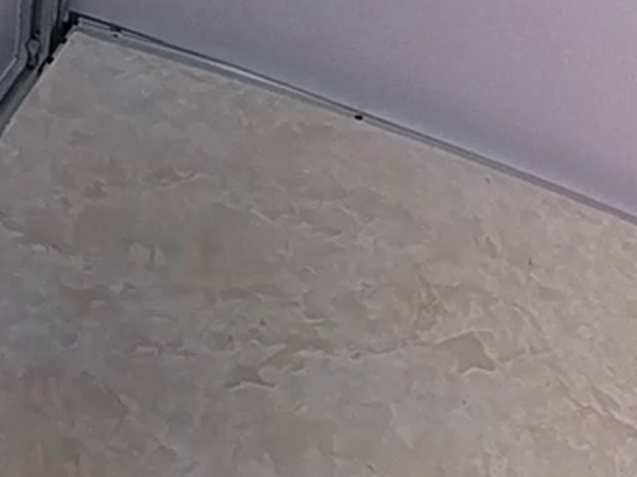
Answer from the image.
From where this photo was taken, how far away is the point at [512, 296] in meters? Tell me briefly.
Looks like 0.489 m.
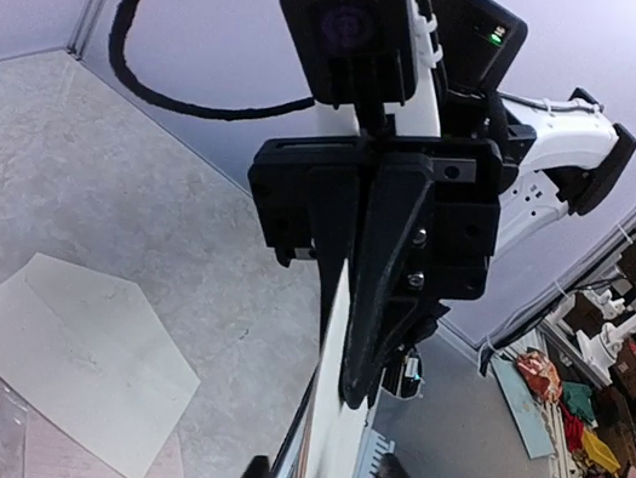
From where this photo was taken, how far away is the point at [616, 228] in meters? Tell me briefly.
Looks like 0.605 m.
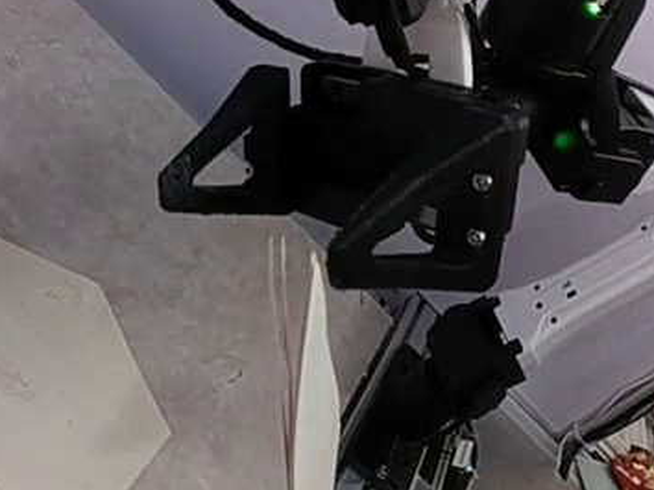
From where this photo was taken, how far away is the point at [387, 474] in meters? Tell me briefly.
Looks like 0.547 m.
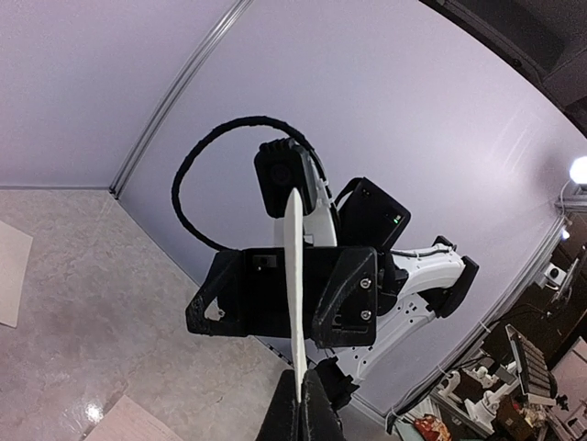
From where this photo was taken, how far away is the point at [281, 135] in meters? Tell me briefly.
Looks like 0.778 m.
